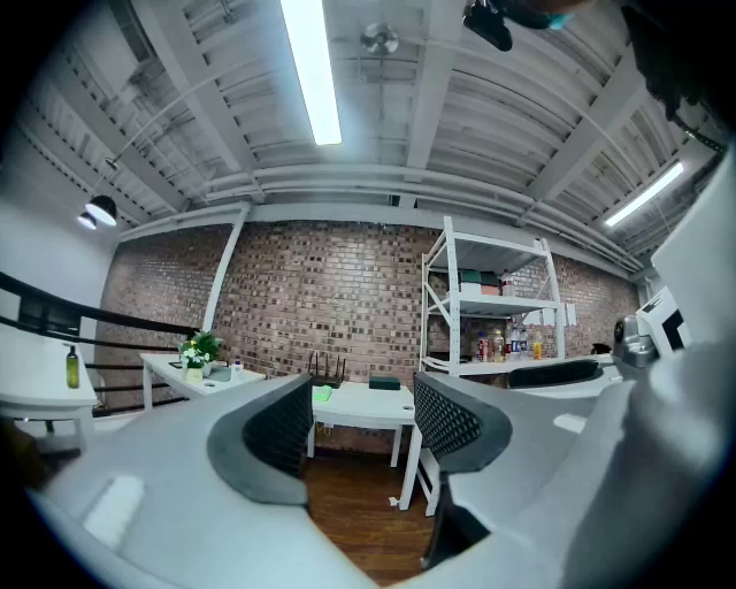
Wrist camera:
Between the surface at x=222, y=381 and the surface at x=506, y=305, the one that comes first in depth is the surface at x=222, y=381.
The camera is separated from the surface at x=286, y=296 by 1.60 m.
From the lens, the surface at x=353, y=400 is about 0.95 m away.
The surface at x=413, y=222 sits 1.82 m from the camera.
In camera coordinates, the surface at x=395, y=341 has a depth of 1.48 m.
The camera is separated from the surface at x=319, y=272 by 1.67 m.
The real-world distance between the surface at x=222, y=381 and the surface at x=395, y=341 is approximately 1.31 m.
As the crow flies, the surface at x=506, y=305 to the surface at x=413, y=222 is 1.29 m.
